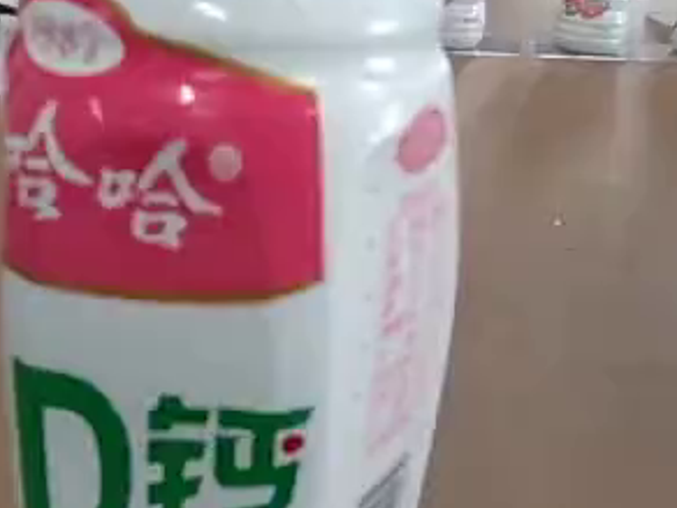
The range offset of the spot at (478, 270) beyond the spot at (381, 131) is 33cm.
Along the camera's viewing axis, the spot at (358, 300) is 9cm out.
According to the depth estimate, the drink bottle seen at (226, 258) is 8cm from the camera.
